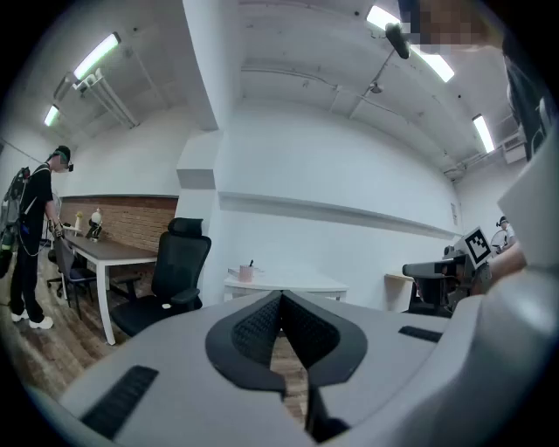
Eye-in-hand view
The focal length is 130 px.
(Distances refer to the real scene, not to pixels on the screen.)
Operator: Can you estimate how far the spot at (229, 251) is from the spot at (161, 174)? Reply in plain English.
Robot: ~4.3 feet
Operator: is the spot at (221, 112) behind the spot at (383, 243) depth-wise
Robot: No
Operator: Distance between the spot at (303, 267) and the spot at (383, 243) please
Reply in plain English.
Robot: 3.9 feet
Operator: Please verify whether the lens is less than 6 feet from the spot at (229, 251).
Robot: Yes
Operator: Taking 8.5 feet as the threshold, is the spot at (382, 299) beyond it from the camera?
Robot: No
